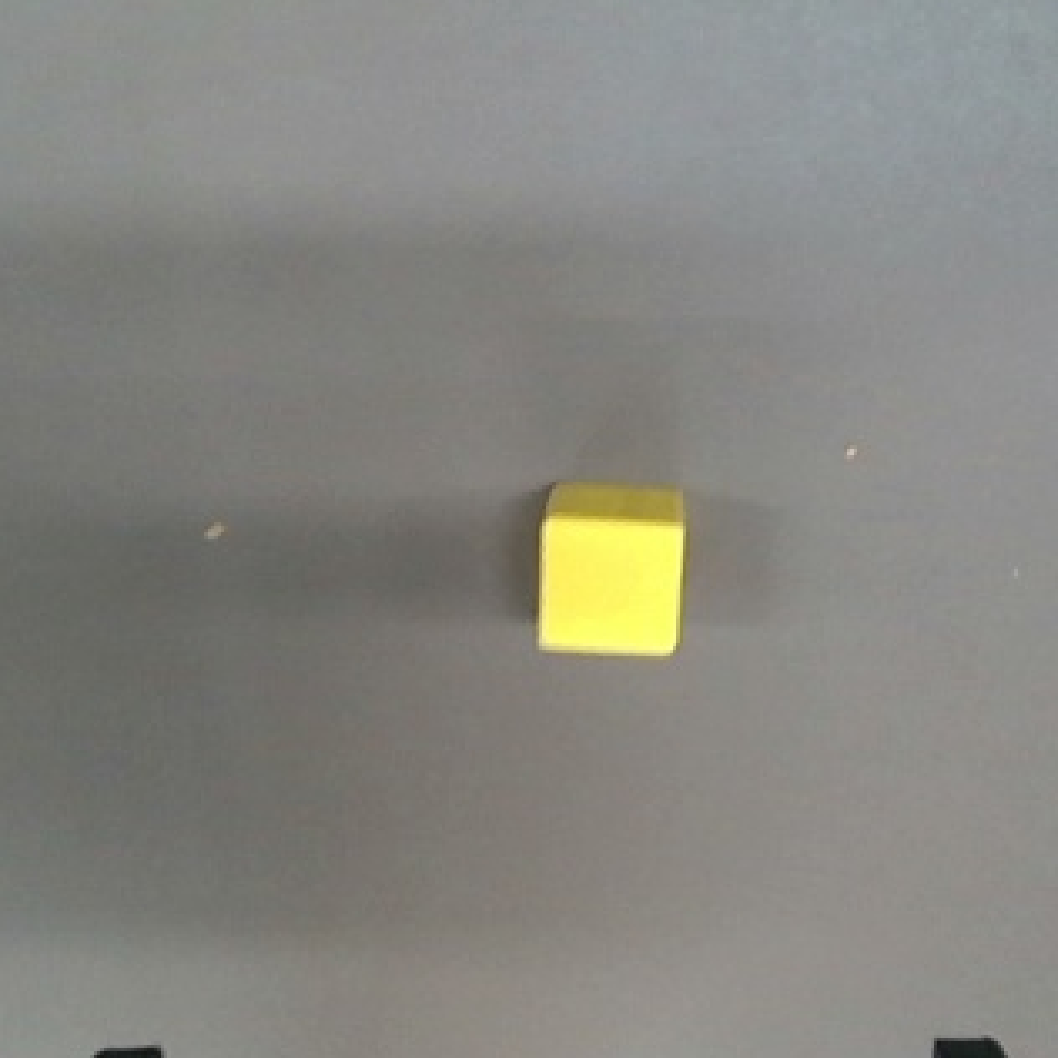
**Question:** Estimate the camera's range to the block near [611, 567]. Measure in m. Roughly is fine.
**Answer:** about 0.45 metres

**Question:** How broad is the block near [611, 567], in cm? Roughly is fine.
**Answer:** about 5 centimetres

